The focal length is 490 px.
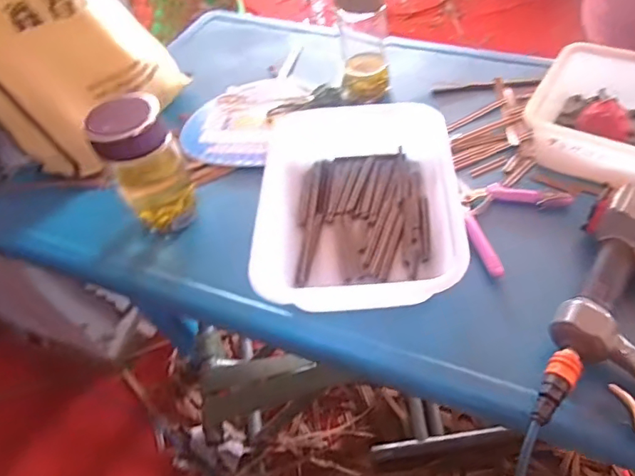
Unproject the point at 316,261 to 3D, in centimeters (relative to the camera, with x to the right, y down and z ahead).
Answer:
(0.2, 2.5, 55.3)

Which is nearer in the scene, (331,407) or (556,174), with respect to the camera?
(556,174)

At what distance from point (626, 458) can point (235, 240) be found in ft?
1.476

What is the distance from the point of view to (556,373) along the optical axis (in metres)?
0.395

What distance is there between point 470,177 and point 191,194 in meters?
0.346

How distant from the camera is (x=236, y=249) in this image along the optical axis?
58.8cm

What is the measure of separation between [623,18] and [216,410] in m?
1.005

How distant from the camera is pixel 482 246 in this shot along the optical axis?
516 millimetres

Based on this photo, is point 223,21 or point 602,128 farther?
point 223,21

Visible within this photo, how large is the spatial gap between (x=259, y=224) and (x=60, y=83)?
0.322 metres

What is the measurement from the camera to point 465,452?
80.9 cm

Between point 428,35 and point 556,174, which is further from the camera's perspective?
point 428,35

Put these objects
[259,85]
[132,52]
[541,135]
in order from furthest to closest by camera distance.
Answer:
[259,85]
[132,52]
[541,135]

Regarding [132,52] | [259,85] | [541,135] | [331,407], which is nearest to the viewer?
[541,135]

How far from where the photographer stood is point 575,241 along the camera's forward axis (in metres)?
0.531

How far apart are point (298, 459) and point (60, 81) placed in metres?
0.668

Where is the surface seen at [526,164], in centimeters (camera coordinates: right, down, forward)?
(26.9, -9.5, 60.0)

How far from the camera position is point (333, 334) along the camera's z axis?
0.492 metres

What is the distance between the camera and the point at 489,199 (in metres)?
0.565

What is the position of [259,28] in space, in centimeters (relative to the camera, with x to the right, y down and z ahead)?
(-9.9, -37.3, 89.1)

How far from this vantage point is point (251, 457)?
2.873 ft

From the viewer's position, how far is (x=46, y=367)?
1.098 metres

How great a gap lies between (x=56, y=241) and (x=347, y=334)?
14.53 inches
